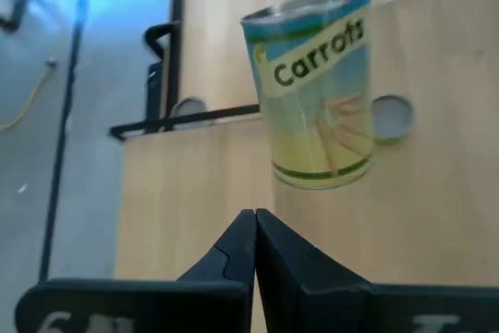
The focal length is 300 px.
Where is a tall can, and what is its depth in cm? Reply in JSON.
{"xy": [307, 37], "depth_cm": 14.4}
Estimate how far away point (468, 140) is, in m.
0.396
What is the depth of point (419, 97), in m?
0.432
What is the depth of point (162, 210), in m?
0.360
